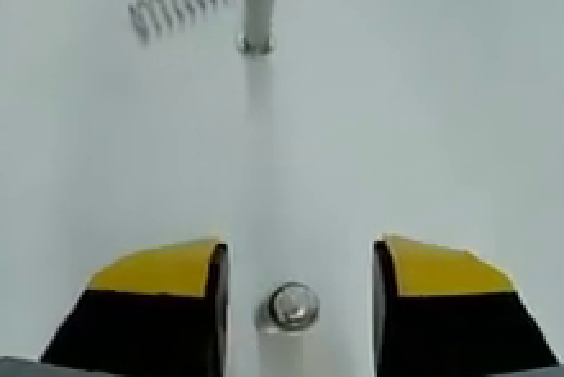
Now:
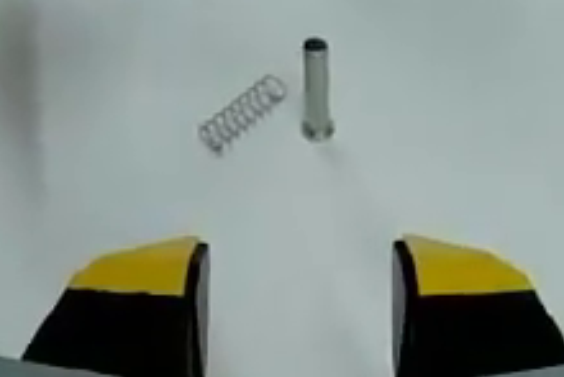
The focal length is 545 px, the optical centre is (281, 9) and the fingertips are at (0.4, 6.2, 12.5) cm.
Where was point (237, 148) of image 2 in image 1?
[165, 40]
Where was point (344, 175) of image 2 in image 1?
[274, 99]
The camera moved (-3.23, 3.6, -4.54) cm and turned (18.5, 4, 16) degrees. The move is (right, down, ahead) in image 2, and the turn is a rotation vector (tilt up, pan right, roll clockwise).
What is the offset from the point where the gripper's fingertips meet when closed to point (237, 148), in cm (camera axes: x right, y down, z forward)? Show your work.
Match in image 1: (165, 40)
Lens distortion: small
Corrected for the turn = (165, 40) rotated by (-18.5, -4, -16) degrees = (154, 268)
Parallax in y = 268 − 148 = 120 px
Pixels from centre = 268 − 9 = 259 px
Depth = (focal length × move down − pixels from centre × move ahead) ÷ parallax = (545 × 3.6 − 259 × (-4.54)) ÷ 120 = (1962 − (-1175.86)) ÷ 120 = 3137.86 ÷ 120 = 26.1 cm
Right of the camera ≈ -2.2 cm
Down from the camera ≈ 6.9 cm
Offset = (right, down, depth) − fingertips = (-2.2, 6.9, 26.1) − (0.4, 6.2, 12.5) = (-2.6, 0.7, 13.6) cm
Between the fingers? no
